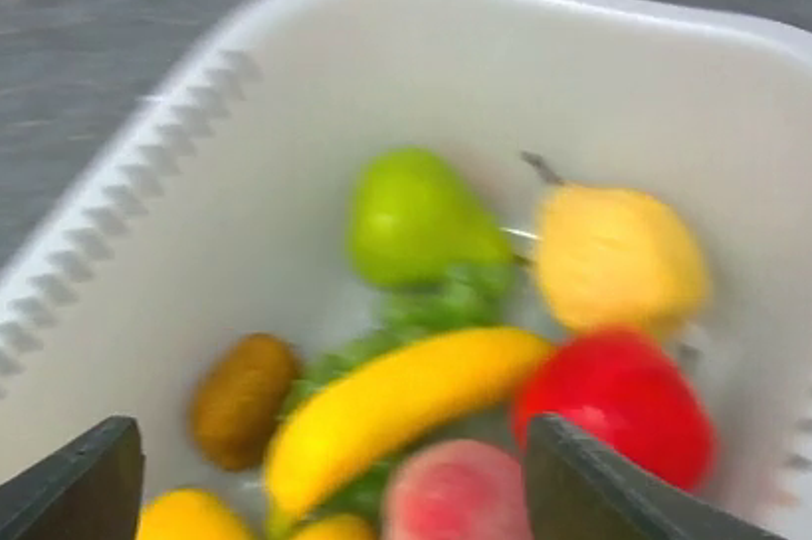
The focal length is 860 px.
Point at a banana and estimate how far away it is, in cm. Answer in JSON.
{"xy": [406, 410], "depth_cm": 34.8}
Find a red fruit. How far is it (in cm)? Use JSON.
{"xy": [614, 406], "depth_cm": 31.6}
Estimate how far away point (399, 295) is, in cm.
41.3
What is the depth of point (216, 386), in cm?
39.9
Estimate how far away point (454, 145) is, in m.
0.433
